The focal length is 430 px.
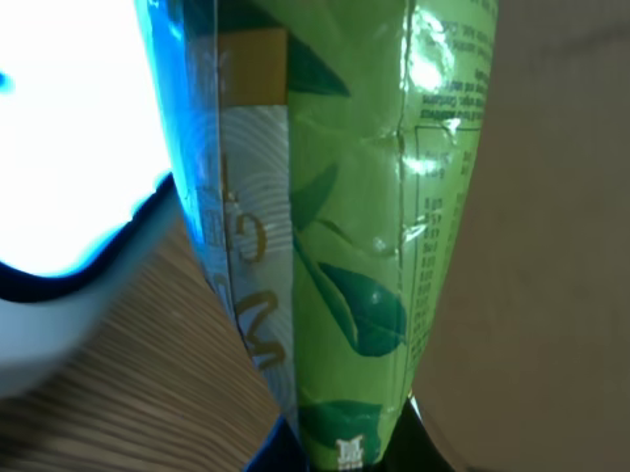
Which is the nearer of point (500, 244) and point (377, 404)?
point (377, 404)

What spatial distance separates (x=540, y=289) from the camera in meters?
0.264

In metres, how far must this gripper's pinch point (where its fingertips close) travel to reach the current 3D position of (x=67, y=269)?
0.067

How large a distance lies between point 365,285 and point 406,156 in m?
0.020

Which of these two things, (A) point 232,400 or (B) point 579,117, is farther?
(A) point 232,400

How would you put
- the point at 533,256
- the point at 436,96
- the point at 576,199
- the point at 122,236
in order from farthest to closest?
the point at 533,256 > the point at 576,199 > the point at 122,236 > the point at 436,96

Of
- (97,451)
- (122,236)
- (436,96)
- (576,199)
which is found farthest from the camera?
(576,199)

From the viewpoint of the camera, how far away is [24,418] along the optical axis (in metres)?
0.147

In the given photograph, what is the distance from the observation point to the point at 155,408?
18.6 centimetres

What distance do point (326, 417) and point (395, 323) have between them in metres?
0.018

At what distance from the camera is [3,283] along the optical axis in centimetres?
8.7

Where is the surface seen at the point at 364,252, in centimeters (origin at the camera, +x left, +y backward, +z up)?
(-0.7, -6.2, -0.2)

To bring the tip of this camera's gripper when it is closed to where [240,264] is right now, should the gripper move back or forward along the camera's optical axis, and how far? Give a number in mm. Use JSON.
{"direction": "back", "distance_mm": 27}

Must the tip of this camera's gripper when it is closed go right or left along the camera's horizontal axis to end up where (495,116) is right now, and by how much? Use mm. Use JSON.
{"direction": "right", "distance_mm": 74}

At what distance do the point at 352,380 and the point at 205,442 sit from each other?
0.170 m

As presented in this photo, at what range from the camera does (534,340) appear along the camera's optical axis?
1.003 ft

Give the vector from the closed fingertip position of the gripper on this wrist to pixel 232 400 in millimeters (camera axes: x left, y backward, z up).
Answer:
(49, -128, -50)

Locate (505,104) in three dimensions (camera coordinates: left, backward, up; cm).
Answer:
(-8.3, -17.8, 5.7)

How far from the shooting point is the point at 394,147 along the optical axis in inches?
2.38

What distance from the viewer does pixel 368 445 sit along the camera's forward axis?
6.7cm

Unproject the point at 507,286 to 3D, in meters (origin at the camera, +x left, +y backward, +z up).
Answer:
(-0.127, -0.271, -0.033)

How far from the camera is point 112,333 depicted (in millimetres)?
174

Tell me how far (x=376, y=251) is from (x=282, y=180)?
17mm

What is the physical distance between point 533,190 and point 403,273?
17.5 cm

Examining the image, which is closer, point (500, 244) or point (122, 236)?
point (122, 236)

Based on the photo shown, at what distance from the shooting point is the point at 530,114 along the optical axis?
0.177 metres
